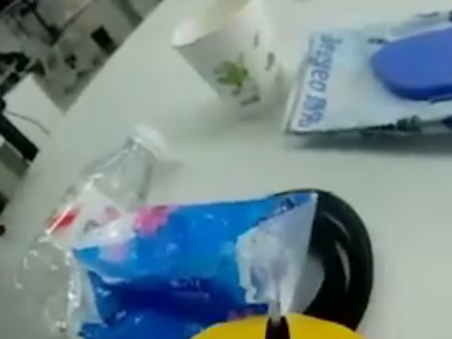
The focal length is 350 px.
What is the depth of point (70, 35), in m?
4.012
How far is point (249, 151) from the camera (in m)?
0.251
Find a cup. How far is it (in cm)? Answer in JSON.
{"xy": [227, 40], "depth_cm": 22.4}
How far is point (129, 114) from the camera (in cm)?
40.8
